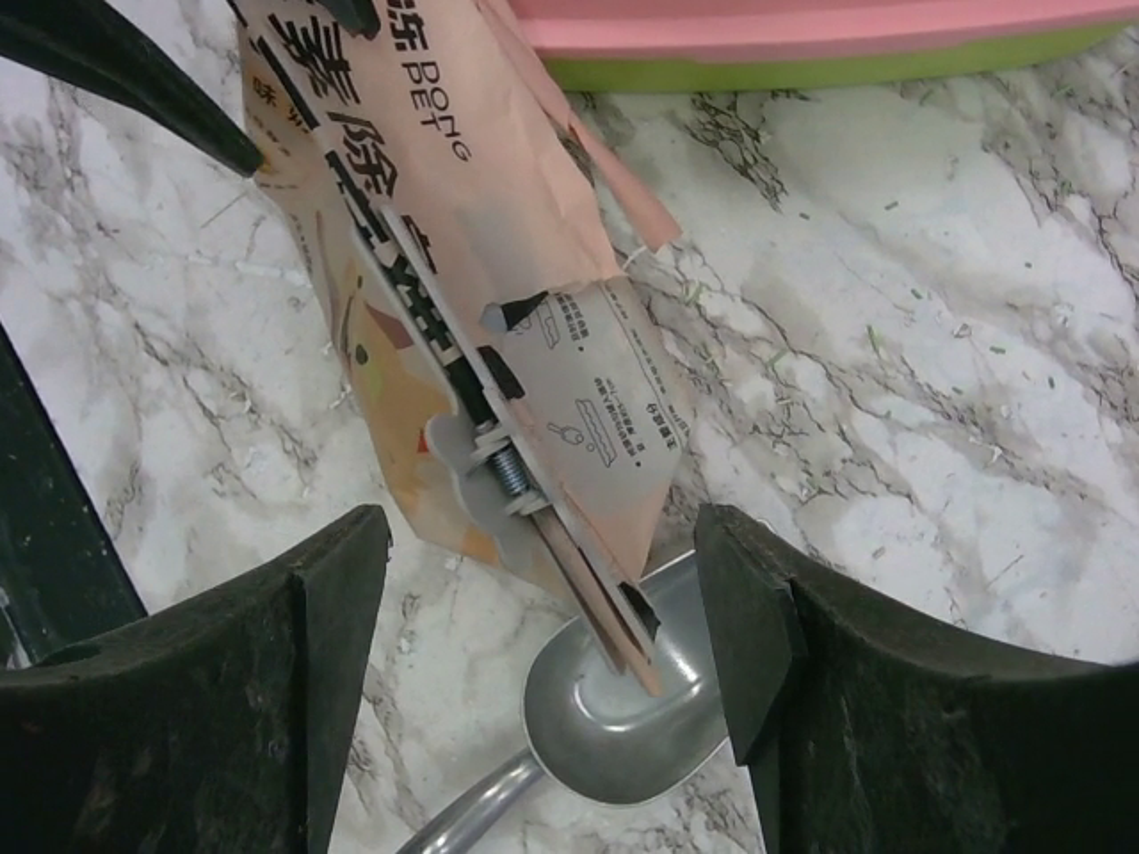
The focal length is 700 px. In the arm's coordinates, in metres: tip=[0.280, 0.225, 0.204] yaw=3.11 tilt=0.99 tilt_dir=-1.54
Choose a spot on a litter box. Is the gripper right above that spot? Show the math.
Litter box: at (602, 45)
Spot straight below the gripper: (558, 513)
Gap right in the picture ≈ 0.011 m
Gap up in the picture ≈ 0.175 m
Picture right, in the arm's axes = (cos(yaw), sin(yaw)) = (cos(3.11), sin(3.11)) = (-1.000, 0.032)
Picture up, in the arm's axes = (-sin(yaw), cos(yaw)) = (-0.032, -1.000)
Move = gap right × picture right + gap up × picture up = 0.011 × (-1.000, 0.032) + 0.175 × (-0.032, -1.000) = (-0.017, -0.175) m
New position = tip + move = (0.280, 0.225) + (-0.017, -0.175) = (0.263, 0.050) m
Distance to move = √((-0.017)² + (-0.175)²) = 0.176 m
Lined up (within 0.02 m)? 0.176 ≥ 0.02, so no
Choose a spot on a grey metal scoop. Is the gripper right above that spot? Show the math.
Grey metal scoop: at (618, 746)
Spot straight below the gripper: (558, 513)
Gap right in the picture ≈ 0.011 m
Gap up in the picture ≈ -0.109 m
Picture right, in the arm's axes = (cos(yaw), sin(yaw)) = (cos(3.11), sin(3.11)) = (-1.000, 0.032)
Picture up, in the arm's axes = (-sin(yaw), cos(yaw)) = (-0.032, -1.000)
Move = gap right × picture right + gap up × picture up = 0.011 × (-1.000, 0.032) + (-0.109) × (-0.032, -1.000) = (-0.008, 0.109) m
New position = tip + move = (0.280, 0.225) + (-0.008, 0.109) = (0.272, 0.334) m
Distance to move = √((-0.008)² + 0.109²) = 0.109 m
Lined up (within 0.02 m)? 0.109 ≥ 0.02, so no
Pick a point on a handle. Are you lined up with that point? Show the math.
Handle: at (460, 826)
Spot straight below the gripper: (558, 513)
Gap right in the picture ≈ -0.055 m
Gap up in the picture ≈ -0.132 m
Picture right, in the arm's axes = (cos(yaw), sin(yaw)) = (cos(3.11), sin(3.11)) = (-1.000, 0.032)
Picture up, in the arm's axes = (-sin(yaw), cos(yaw)) = (-0.032, -1.000)
Move = gap right × picture right + gap up × picture up = -0.055 × (-1.000, 0.032) + (-0.132) × (-0.032, -1.000) = (0.059, 0.130) m
New position = tip + move = (0.280, 0.225) + (0.059, 0.130) = (0.339, 0.355) m
Distance to move = √(0.059² + 0.130²) = 0.143 m
Lined up (within 0.02 m)? 0.143 ≥ 0.02, so no
